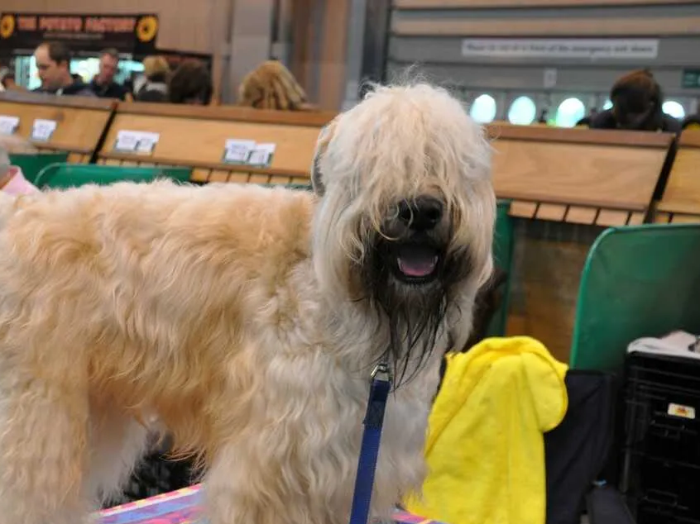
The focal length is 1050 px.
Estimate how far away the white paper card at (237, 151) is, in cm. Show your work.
Edge pixels: (223, 148), (254, 148)
True span ≈ 15.8 cm
Span in pixels = 254 - 223 = 31 px
Distance = focal length · true span / span in pixels = 1050 · 15.8 / 31 = 535.2 cm
